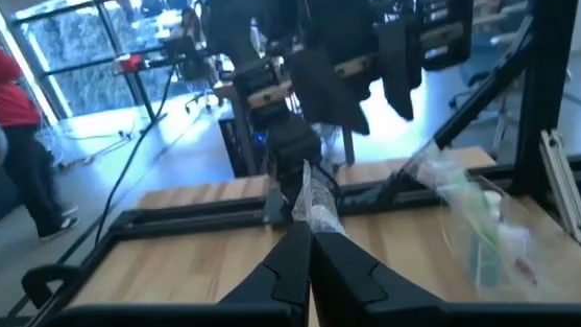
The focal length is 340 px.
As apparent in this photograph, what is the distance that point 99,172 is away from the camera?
11.225 ft

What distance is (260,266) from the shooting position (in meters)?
0.071

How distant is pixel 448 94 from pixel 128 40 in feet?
12.796

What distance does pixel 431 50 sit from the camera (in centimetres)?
26.7

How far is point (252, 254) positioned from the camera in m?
0.533

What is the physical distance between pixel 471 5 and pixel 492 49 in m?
2.549

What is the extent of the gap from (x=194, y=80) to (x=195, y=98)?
23.2 centimetres

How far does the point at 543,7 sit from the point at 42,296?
829 millimetres

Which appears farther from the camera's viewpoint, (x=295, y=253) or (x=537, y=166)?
(x=537, y=166)

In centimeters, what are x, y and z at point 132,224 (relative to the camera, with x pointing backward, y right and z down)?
(-65.7, -31.4, 12.0)

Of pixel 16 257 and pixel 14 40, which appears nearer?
pixel 16 257

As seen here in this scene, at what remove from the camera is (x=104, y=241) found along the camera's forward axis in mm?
620

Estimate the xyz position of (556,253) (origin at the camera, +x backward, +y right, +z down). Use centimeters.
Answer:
(-42.3, 33.1, 11.2)

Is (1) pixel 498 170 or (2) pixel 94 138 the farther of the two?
(2) pixel 94 138

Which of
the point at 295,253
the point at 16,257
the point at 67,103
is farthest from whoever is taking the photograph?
the point at 67,103

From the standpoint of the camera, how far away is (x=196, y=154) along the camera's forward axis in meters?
3.292

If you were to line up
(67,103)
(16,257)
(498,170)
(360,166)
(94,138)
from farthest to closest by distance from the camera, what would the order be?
(67,103), (94,138), (16,257), (360,166), (498,170)

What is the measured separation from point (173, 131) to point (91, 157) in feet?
3.213

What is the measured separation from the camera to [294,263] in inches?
2.87

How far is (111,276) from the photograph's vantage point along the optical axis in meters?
0.550

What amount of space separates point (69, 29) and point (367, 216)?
204.16 inches

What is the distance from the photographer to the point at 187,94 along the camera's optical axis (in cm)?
441.2

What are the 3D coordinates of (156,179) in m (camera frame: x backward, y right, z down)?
(-2.974, -1.195, 0.140)
